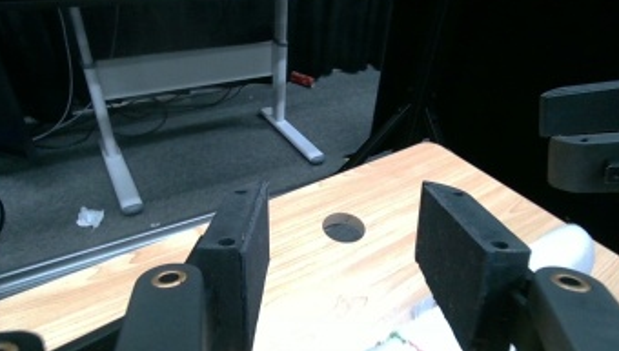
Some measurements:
greater camera distance (the point at (x=99, y=182), the point at (x=2, y=235)) = point at (x=99, y=182)
greater camera distance (the point at (x=437, y=160), the point at (x=51, y=264)) = point at (x=51, y=264)
greater camera distance (the point at (x=82, y=120), the point at (x=75, y=19)) = point at (x=82, y=120)
spatial distance the point at (x=197, y=84) to the point at (x=2, y=235) (m) = 0.86
Distance (the point at (x=51, y=264), the point at (x=75, y=19)) (m) = 0.77
the point at (x=197, y=84) camera depth (m) = 1.63
